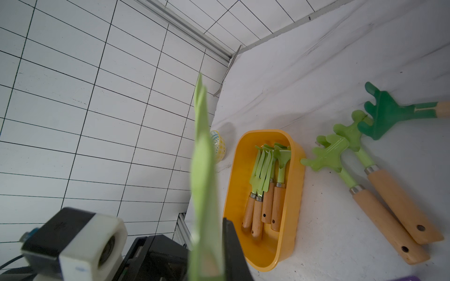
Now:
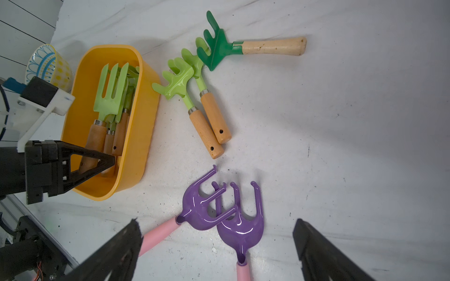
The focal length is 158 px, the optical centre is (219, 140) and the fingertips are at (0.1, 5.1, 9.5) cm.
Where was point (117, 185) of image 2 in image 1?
[276, 260]
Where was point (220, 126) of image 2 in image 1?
[417, 220]
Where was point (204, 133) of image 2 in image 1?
[384, 222]
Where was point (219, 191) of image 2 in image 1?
out of view
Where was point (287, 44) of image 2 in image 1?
out of view
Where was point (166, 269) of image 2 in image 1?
out of view
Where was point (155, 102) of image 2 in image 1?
[301, 174]
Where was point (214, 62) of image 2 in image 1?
[378, 130]
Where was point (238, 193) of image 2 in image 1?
out of view
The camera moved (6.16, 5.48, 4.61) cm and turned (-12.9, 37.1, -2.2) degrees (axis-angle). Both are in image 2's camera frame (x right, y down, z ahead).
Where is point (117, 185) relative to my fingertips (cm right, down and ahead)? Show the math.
Match in image 1: (276, 260)
Lens distortion: small
With the camera's turn undone = (276, 260) rotated by (12.9, -37.1, 2.2) degrees = (166, 210)
Parallax in x = 166 - 117 = 49 px
Pixels from centre = 166 - 219 = -53 px
Depth = (focal length * move right - pixels from centre * move ahead) / parallax = (158 * 6.16 - (-53) * 4.61) / 49 = (973.28 - (-244.33)) / 49 = 1217.61 / 49 = 24.8 cm
Right of the camera ~ -16.0 cm
Down from the camera ~ 6.6 cm
Offset = (right, down, depth) - fingertips = (-16.0, 6.6, 24.8) - (0.1, 5.1, 9.5) = (-16.1, 1.5, 15.3) cm
Between the fingers? no
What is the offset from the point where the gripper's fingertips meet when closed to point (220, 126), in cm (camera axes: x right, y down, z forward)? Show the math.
Match in image 1: (417, 220)
Lens distortion: small, but non-square pixels can throw off triangulation
Depth by eye ~ 24.3 cm
Right of the camera ~ 0.2 cm
Down from the camera ~ -2.0 cm
Offset = (right, down, depth) - fingertips = (0.2, -2.0, 24.3) - (0.1, 5.1, 9.5) = (0.1, -7.1, 14.8) cm
Between the fingers? no
